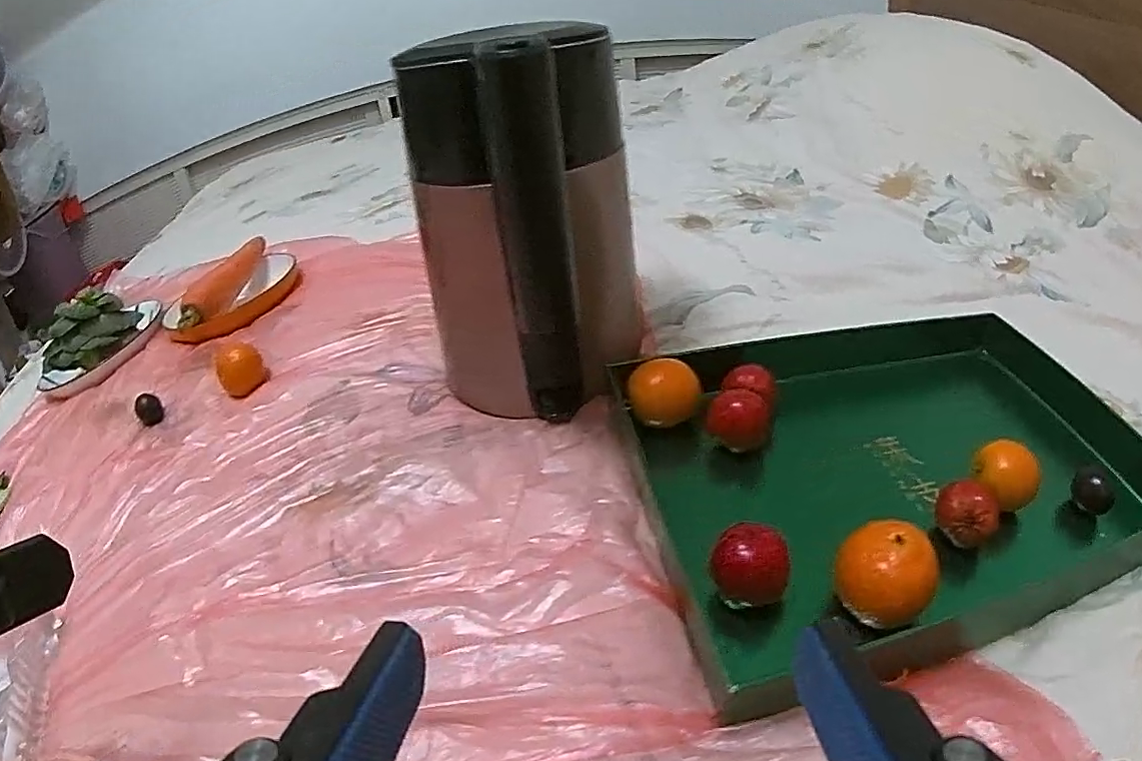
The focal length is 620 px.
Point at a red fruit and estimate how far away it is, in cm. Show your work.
Position in the image: (747, 563)
Endpoints: (744, 522), (753, 606)
Size in the image = sqrt((753 - 744)**2 + (606 - 522)**2) = 84 px
Actual size ~ 3.4 cm
Depth = focal length * actual size / size in the image = 620 * 3.4 / 84 = 25.1 cm
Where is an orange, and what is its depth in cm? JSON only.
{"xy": [886, 568], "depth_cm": 21.9}
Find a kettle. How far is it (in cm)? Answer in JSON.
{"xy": [513, 120], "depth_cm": 22.8}
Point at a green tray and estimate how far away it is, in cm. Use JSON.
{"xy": [886, 414], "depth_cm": 34.7}
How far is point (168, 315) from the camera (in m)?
0.548
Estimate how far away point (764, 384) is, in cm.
33.9
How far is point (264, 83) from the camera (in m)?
1.524
